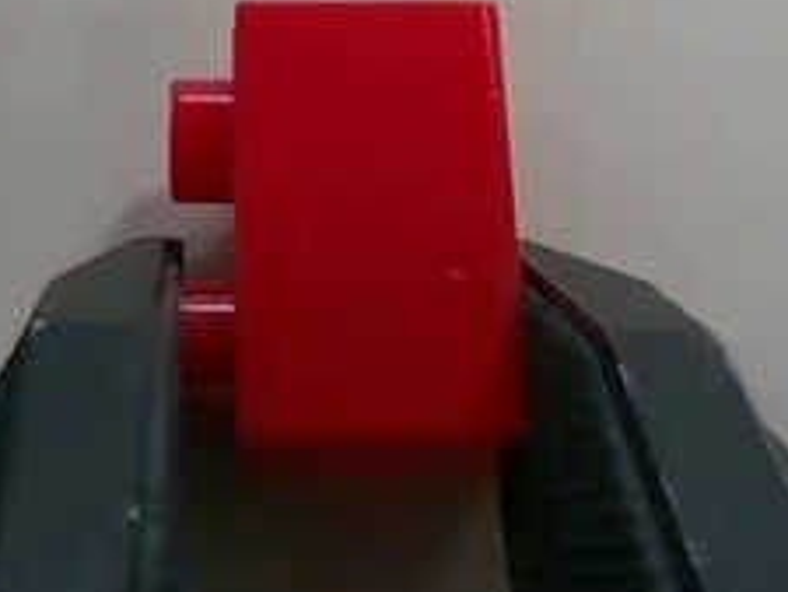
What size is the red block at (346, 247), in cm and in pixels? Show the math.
Physical size ≈ 3.1 cm
Edge pixels: (346, 1), (346, 471)
Size in the image = 471 − 1 = 470 px
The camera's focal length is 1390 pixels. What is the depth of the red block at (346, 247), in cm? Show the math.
Depth = focal length × physical size ÷ size in the image = 1390 × 3.1 ÷ 470 = 9.2 cm
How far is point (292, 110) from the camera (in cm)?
9.0
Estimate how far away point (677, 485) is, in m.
0.07
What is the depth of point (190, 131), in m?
0.09
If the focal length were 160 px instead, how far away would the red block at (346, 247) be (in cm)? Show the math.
Depth = focal length × physical size ÷ size in the image = 160 × 3.1 ÷ 470 = 1.1 cm
